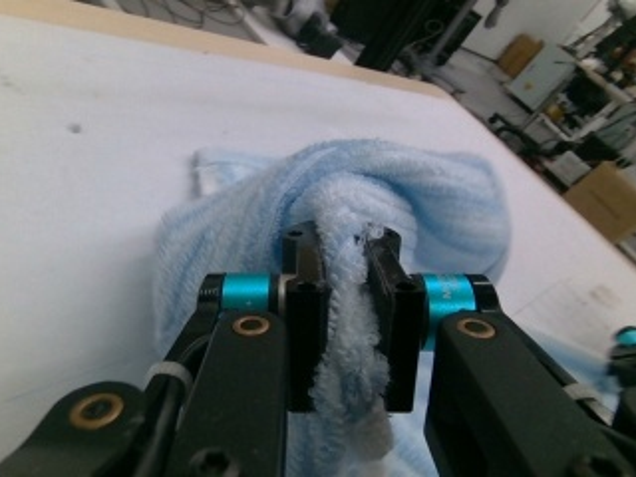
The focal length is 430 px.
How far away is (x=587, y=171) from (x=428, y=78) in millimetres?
1258

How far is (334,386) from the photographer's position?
8.4 cm

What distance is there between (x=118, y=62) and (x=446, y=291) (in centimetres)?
24.4

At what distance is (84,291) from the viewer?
0.143 m

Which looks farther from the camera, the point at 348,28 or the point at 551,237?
the point at 348,28

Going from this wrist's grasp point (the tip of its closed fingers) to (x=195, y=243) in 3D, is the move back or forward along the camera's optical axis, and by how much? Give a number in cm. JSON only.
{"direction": "forward", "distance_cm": 3.0}

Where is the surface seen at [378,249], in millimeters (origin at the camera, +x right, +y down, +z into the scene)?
(13, 2, 97)

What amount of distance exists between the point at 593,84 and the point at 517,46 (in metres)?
1.072

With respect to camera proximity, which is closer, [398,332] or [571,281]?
[398,332]

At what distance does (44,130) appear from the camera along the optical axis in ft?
0.596

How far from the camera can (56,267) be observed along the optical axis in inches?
5.63

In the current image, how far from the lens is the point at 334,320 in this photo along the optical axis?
3.45 inches

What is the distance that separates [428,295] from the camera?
82 millimetres

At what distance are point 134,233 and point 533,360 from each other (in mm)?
151

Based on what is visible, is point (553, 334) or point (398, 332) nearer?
point (398, 332)

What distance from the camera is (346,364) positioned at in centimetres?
8.4

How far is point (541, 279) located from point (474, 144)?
0.705 ft

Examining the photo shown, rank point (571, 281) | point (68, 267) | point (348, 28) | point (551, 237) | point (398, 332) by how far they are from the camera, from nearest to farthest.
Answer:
1. point (398, 332)
2. point (68, 267)
3. point (571, 281)
4. point (551, 237)
5. point (348, 28)

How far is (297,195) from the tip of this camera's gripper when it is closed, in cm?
2.2

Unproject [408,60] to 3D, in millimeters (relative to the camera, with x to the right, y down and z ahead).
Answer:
(674, -1334, 3267)

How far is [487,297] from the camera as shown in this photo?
8.5cm

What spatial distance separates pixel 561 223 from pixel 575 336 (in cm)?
20.3

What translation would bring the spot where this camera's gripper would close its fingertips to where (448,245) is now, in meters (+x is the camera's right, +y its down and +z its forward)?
(0.047, -0.005, 0.058)

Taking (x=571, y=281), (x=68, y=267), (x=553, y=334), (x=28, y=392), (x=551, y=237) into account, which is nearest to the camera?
(x=28, y=392)

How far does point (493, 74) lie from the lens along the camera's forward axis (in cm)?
440.9

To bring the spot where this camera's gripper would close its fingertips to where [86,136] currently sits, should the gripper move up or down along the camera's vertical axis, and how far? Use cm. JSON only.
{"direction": "up", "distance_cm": 5.5}

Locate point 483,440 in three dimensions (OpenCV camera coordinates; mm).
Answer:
(22, 26, 57)
